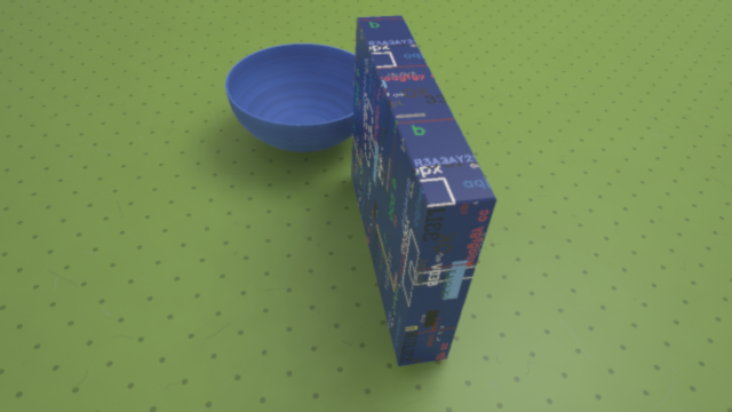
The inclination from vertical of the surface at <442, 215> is 0 deg.
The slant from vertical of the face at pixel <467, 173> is 90 deg.
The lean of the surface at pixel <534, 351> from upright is 90 deg.
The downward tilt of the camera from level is 45 deg.
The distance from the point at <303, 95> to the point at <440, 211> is 278 mm.
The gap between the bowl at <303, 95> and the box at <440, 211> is 6 mm.
